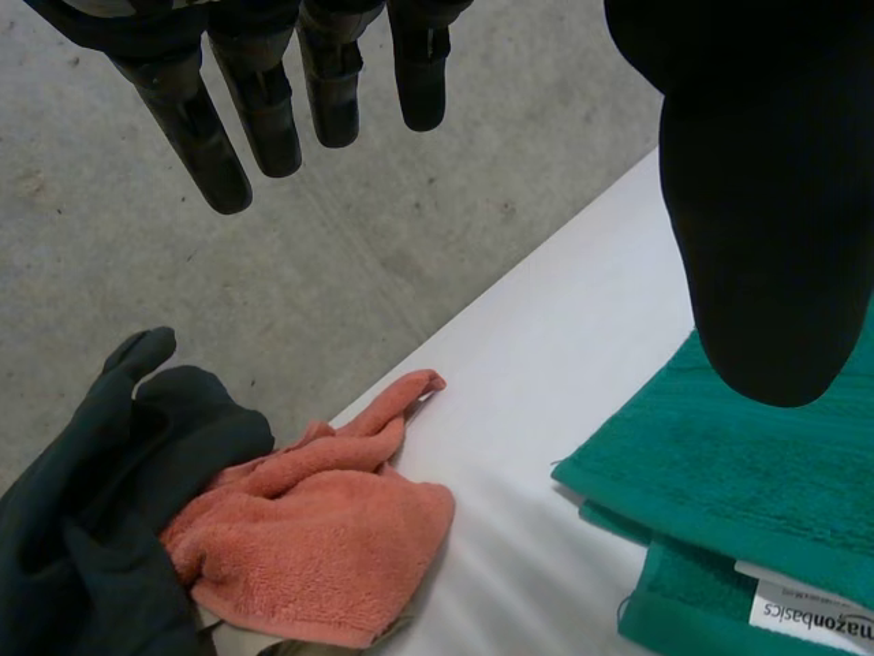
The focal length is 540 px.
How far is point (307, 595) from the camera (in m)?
0.255
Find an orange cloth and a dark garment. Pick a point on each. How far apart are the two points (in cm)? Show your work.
Orange cloth: pixel (314, 533), depth ~ 28.3 cm
Dark garment: pixel (96, 506), depth ~ 29.5 cm
Gap in the image plane ~ 12.5 cm
Depth gap = 29.5 - 28.3 = 1.2 cm
Straight-line distance = sqrt(gap in the image plane**2 + depth gap**2) = sqrt(12.5**2 + 1.2**2) = 12.6 cm
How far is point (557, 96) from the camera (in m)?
0.796
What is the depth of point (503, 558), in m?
0.290
